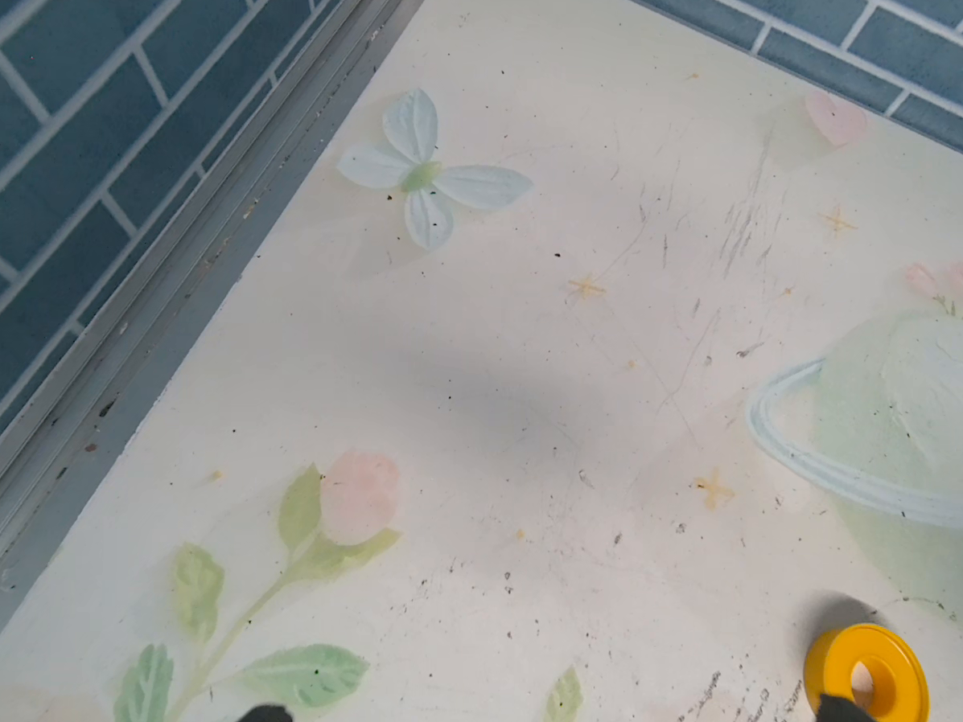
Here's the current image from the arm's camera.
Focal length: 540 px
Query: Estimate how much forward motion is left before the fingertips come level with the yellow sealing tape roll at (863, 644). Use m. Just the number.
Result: 0.132
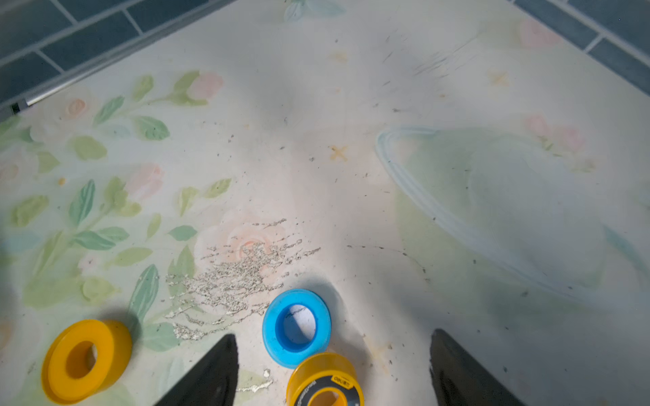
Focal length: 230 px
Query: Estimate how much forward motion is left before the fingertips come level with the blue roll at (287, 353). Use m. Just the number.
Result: 0.051
